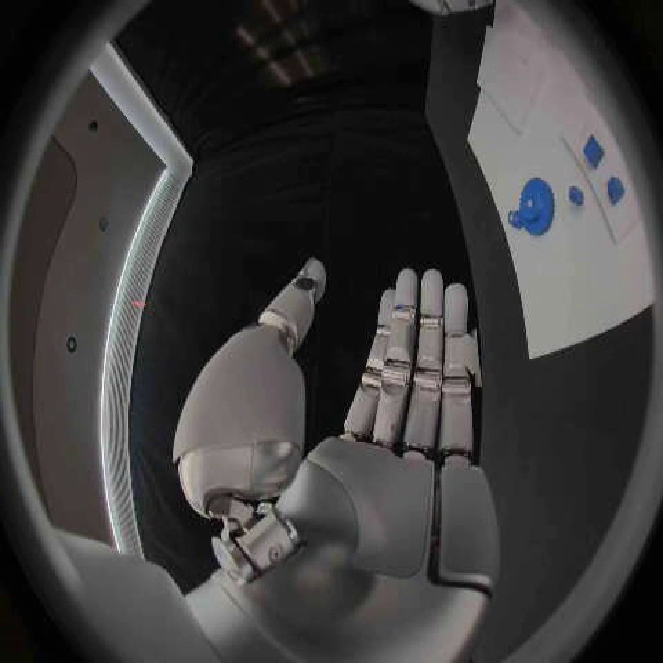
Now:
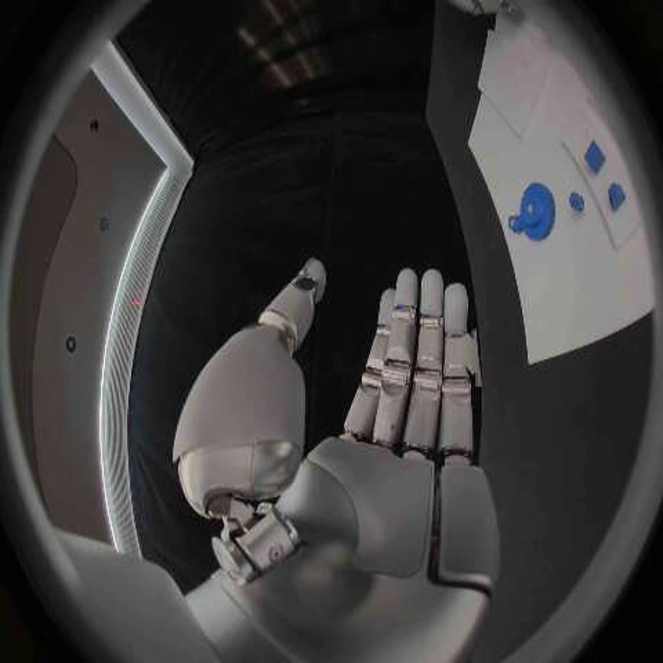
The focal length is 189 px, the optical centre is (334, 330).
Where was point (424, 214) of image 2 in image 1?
[424, 212]
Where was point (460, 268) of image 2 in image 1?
[460, 268]
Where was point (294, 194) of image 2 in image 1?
[294, 193]
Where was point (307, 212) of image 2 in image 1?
[306, 211]
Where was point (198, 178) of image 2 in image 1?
[197, 178]
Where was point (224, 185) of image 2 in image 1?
[223, 185]
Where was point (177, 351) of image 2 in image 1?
[177, 351]
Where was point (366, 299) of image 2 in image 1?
[366, 298]
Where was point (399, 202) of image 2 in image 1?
[399, 200]
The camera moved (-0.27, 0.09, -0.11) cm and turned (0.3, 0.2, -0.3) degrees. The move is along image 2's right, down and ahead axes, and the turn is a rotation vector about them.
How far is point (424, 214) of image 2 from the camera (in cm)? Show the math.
Match in image 1: (424, 212)
Lens distortion: too large to triangulate
Estimated depth: about 45.3 cm
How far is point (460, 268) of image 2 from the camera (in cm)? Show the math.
Match in image 1: (460, 268)
Lens distortion: too large to triangulate
Estimated depth: about 39.0 cm
